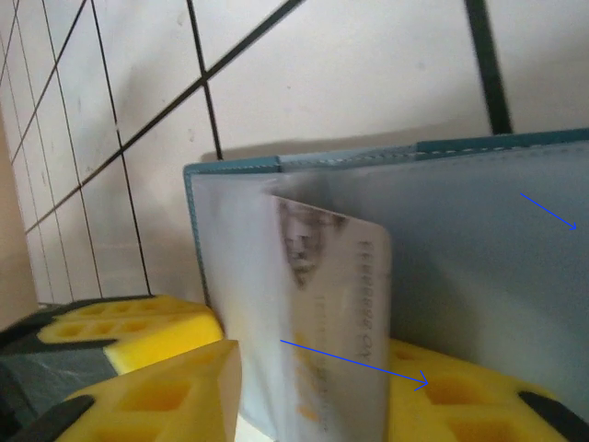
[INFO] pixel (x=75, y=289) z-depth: 0.348 m
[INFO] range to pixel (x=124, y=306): 0.157 m
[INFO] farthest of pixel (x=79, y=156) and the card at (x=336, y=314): Pixel (x=79, y=156)
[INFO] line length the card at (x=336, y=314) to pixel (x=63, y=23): 0.302 m
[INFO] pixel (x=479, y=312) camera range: 0.078 m
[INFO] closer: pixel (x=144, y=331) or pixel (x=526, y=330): Pixel (x=526, y=330)
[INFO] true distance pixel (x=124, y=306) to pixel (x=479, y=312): 0.139 m
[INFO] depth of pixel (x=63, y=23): 0.260 m
